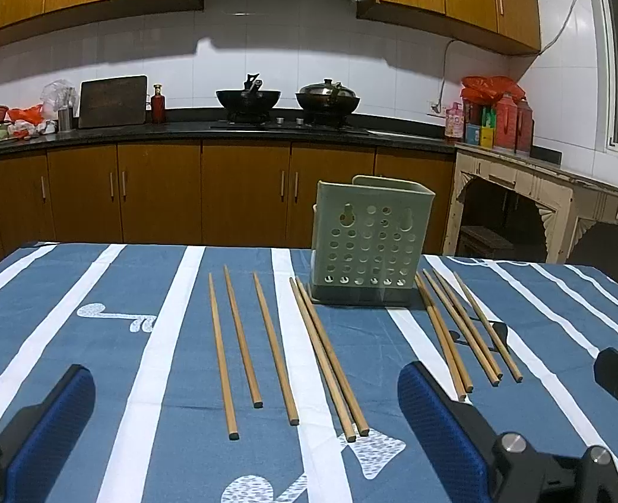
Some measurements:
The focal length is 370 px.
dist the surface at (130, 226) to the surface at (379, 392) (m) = 1.56
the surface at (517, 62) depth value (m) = 1.97
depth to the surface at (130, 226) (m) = 1.55
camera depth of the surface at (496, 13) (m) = 1.60
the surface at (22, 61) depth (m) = 1.59
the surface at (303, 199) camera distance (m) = 1.63
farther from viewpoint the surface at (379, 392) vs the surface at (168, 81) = surface at (168, 81)
